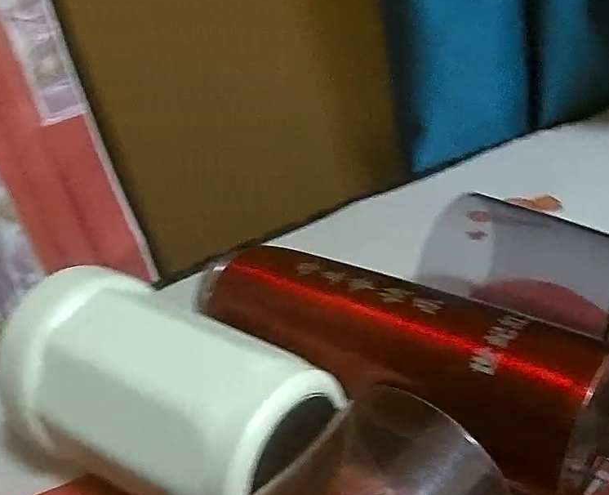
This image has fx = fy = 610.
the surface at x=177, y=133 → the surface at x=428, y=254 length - 35.6 centimetres
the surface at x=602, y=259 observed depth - 21.9 centimetres
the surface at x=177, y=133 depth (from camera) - 55.4 centimetres
